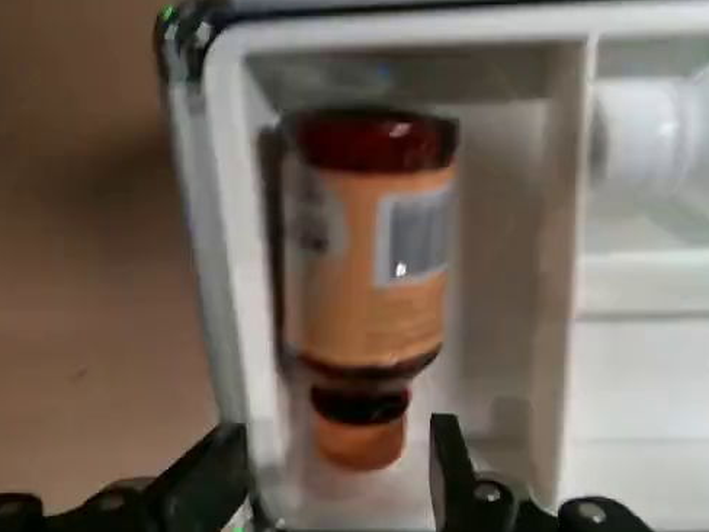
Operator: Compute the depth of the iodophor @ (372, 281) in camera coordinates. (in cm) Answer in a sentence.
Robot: The camera is separated from the iodophor @ (372, 281) by 13.4 cm.
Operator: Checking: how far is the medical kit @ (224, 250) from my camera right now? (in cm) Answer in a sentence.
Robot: The medical kit @ (224, 250) appears at a camera distance of 13.7 cm.
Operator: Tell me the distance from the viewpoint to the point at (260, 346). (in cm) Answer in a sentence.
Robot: The point at (260, 346) is at a depth of 14.8 cm.
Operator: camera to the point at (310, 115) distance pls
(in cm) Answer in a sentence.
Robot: The image puts the point at (310, 115) at a depth of 13.4 cm.
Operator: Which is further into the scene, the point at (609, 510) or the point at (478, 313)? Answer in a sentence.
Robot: Ranking the point at (609, 510) and the point at (478, 313) by depth, the farther comes out as the point at (478, 313).
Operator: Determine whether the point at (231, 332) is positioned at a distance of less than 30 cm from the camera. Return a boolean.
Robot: True
